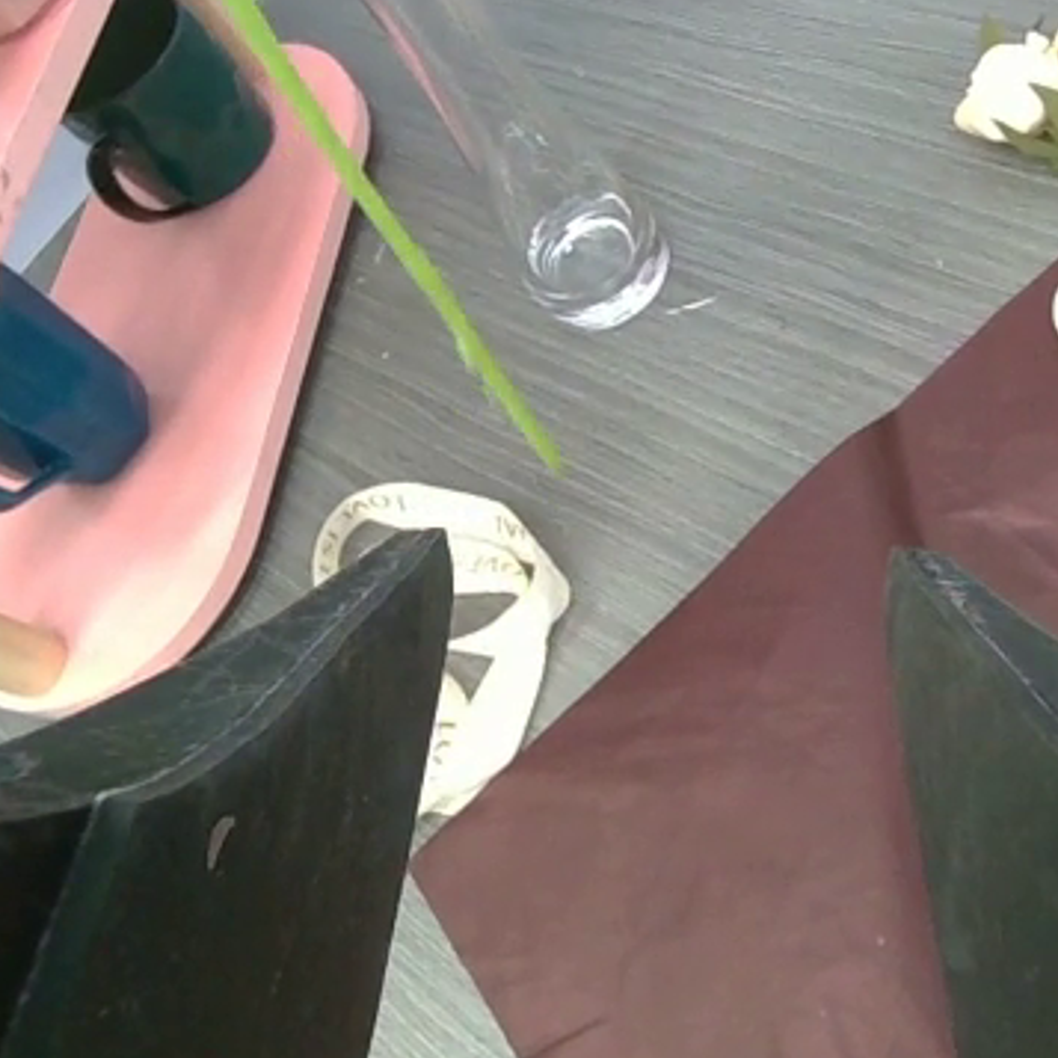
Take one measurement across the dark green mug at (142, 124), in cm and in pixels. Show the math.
Real size ≈ 9.2 cm
Edges: (89, 173), (223, 51)
Apparent size = sqrt((223 - 89)^2 + (173 - 51)^2) = 181 px
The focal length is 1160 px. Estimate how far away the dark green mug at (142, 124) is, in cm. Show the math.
Depth = focal length * real size / apparent size = 1160 * 9.2 / 181 = 59.0 cm
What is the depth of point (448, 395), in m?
0.553
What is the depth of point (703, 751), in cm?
43.1
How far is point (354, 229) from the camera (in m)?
0.625
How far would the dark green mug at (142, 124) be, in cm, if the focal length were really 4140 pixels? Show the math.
Depth = focal length * real size / apparent size = 4140 * 9.2 / 181 = 210.4 cm
